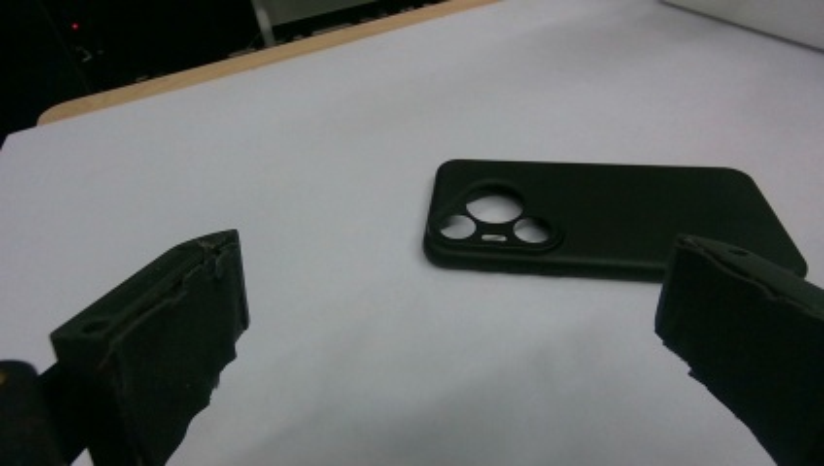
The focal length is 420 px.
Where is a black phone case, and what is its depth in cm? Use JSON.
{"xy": [613, 210], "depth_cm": 20.6}
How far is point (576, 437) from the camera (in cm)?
14.5
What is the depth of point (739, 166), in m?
0.238
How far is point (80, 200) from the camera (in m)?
0.266
